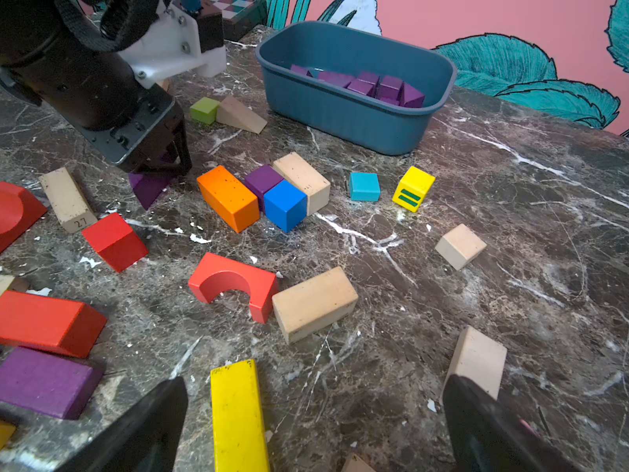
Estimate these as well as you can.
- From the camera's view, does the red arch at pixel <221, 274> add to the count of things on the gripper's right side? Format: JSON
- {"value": "no"}
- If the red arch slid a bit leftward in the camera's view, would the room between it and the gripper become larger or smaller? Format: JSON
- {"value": "larger"}
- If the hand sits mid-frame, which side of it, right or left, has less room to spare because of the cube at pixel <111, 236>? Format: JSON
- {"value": "left"}
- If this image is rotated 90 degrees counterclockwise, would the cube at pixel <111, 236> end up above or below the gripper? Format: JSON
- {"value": "below"}
